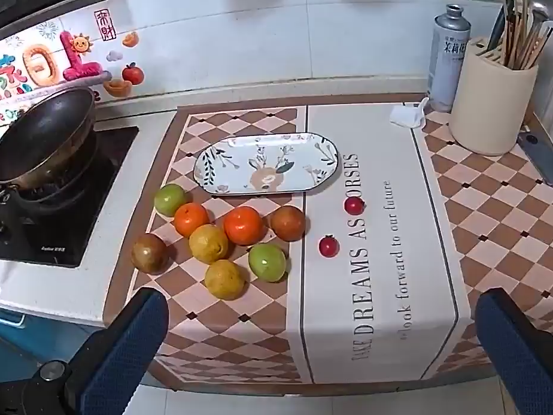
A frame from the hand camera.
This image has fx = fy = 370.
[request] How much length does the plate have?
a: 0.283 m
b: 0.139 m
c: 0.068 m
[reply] a
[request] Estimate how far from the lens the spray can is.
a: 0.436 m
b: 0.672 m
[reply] b
